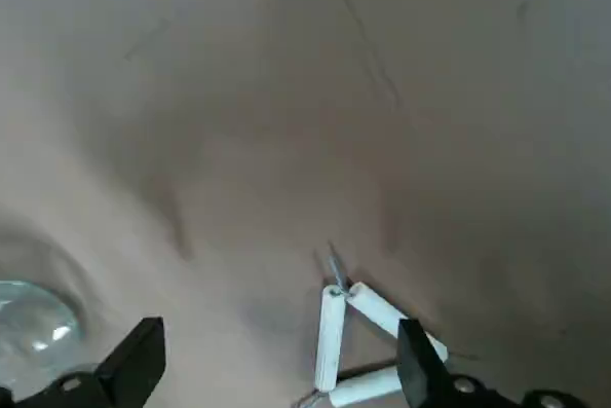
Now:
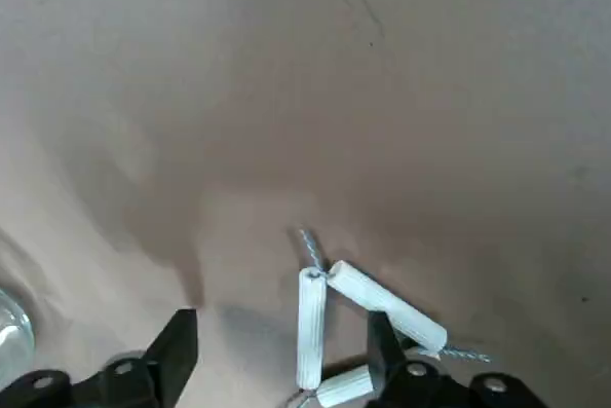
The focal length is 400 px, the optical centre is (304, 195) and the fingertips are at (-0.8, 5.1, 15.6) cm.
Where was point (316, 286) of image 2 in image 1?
[337, 302]
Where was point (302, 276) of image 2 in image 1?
[325, 293]
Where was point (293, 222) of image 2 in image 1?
[318, 246]
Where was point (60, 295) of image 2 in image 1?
[106, 303]
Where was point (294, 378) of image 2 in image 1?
[311, 381]
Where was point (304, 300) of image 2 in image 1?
[325, 314]
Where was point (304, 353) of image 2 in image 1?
[322, 359]
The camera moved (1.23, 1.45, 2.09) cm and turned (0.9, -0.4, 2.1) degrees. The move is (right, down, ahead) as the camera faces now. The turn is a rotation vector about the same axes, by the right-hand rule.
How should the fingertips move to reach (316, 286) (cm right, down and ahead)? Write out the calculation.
Same point in image 1: (337, 302)
Lens distortion: small
With the camera's turn undone = (337, 302) rotated by (-0.9, 0.4, -2.1) degrees = (344, 307)
Parallax in x = 344 - 316 = 28 px
Pixels from centre = 344 - 304 = 40 px
Depth = (focal length * move right - pixels from centre * move ahead) / parallax = (400 * 1.23 - 40 * 2.09) / 28 = (492 - 83.6) / 28 = 408.4 / 28 = 14.6 cm
Right of the camera = (x - centre x) * depth / focal length = (316 - 304) * 14.6 / 400 = 0.4 cm
Down from the camera = (y - centre y) * depth / focal length = (286 - 195) * 14.6 / 400 = 3.3 cm
Offset = (right, down, depth) - fingertips = (0.4, 3.3, 14.6) - (-0.8, 5.1, 15.6) = (1.2, -1.8, -1.0) cm
Between the fingers? no
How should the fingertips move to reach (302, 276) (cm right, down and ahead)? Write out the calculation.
Same point in image 1: (325, 293)
Lens distortion: small
With the camera's turn undone = (325, 293) rotated by (-0.9, 0.4, -2.1) degrees = (332, 299)
Parallax in x = 332 - 302 = 30 px
Pixels from centre = 332 - 304 = 28 px
Depth = (focal length * move right - pixels from centre * move ahead) / parallax = (400 * 1.23 - 28 * 2.09) / 30 = (492 - 58.52) / 30 = 433.48 / 30 = 14.4 cm
Right of the camera = (x - centre x) * depth / focal length = (302 - 304) * 14.4 / 400 = -0.1 cm
Down from the camera = (y - centre y) * depth / focal length = (276 - 195) * 14.4 / 400 = 2.9 cm
Offset = (right, down, depth) - fingertips = (-0.1, 2.9, 14.4) - (-0.8, 5.1, 15.6) = (0.7, -2.2, -1.2) cm
Between the fingers? no
